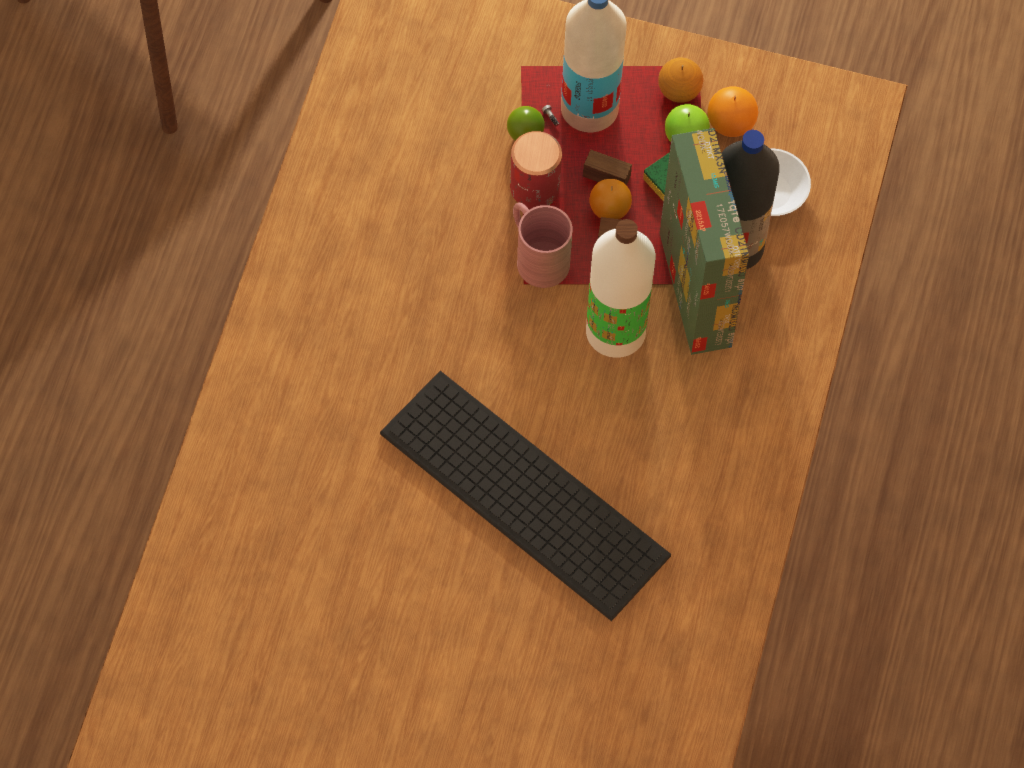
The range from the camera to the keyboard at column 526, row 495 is 429 cm.
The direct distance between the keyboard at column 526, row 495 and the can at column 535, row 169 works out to 49 cm.
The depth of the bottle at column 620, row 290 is 422 cm.
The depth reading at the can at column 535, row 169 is 441 cm.
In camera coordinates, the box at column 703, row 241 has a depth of 416 cm.
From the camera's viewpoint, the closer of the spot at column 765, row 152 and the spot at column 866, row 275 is the spot at column 765, row 152.
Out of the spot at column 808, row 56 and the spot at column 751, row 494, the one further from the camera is the spot at column 808, row 56.
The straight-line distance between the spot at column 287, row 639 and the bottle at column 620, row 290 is 67 cm.
